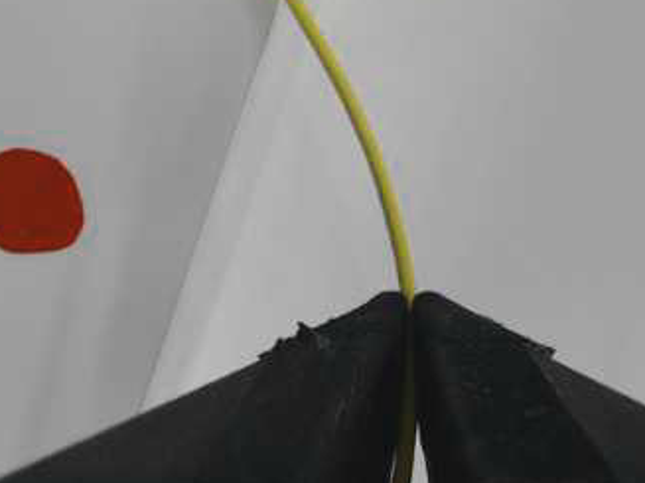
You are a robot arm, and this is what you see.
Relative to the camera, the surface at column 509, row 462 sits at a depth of 3.4 inches.
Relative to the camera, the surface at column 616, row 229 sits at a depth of 8.5 inches.
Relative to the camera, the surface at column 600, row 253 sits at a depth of 8.5 inches.
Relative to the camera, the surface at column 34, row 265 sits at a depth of 7.5 inches.
